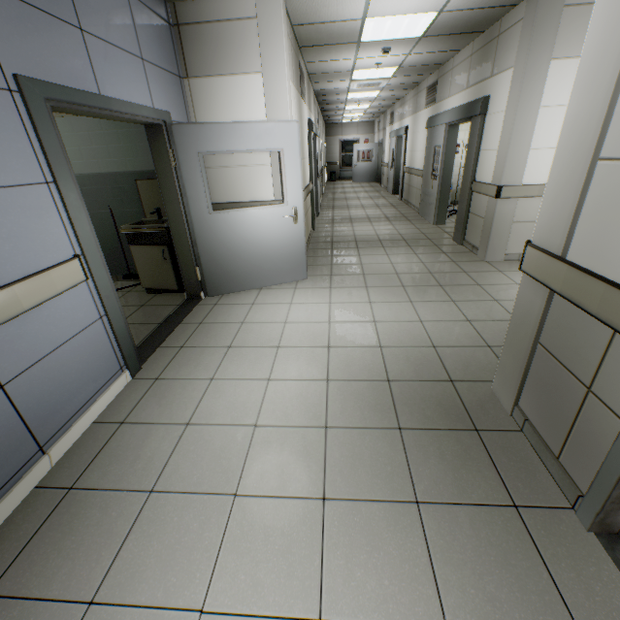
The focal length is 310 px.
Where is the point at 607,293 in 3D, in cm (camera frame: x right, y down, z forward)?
(128, -7, 133)

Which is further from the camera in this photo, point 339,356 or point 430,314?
point 430,314

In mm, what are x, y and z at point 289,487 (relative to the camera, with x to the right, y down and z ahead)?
(-115, 1016, 1780)

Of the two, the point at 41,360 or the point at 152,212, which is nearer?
the point at 41,360

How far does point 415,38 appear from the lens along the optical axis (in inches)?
198

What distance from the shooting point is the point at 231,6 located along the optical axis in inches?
137

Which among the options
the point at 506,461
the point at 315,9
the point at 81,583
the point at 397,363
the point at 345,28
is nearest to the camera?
the point at 81,583

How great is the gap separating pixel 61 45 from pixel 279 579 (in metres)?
3.46

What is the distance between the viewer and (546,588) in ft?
4.33

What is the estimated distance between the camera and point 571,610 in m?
1.25

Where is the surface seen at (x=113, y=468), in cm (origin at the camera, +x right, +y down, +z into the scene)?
(-123, 99, 195)

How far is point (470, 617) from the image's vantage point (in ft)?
4.11

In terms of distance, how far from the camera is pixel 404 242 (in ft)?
20.7

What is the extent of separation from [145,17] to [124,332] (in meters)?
3.08

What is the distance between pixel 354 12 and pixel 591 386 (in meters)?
4.92

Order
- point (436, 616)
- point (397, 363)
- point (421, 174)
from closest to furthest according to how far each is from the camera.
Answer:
1. point (436, 616)
2. point (397, 363)
3. point (421, 174)

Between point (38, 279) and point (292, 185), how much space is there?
293 cm

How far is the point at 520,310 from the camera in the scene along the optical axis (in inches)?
79.3

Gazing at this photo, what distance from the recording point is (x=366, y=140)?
19.6m

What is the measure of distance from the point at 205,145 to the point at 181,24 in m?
1.47

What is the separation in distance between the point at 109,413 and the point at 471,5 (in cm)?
611

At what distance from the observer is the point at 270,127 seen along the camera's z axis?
365 centimetres

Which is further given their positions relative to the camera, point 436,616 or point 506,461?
point 506,461
